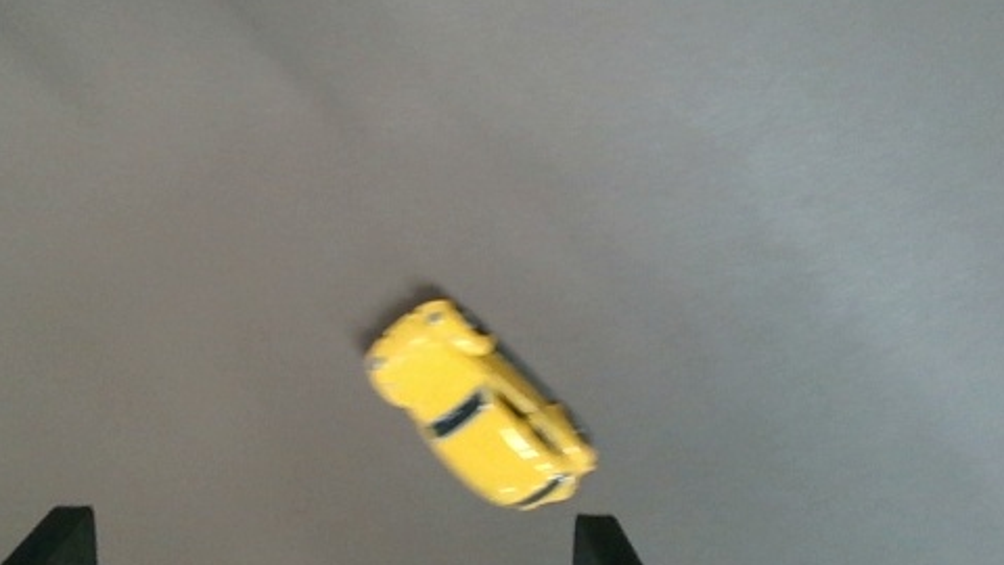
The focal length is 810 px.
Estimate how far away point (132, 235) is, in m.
0.340
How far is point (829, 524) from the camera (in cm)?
35.6
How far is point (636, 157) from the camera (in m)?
0.307
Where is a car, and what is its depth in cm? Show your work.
Location: (490, 421)
Endpoints: (392, 322), (567, 497)
Apparent span = sqrt((567 - 392)^2 + (497 - 322)^2) = 247 px
Physical span ≈ 10.1 cm
Distance = focal length * physical span / apparent span = 810 * 10.1 / 247 = 33.1 cm
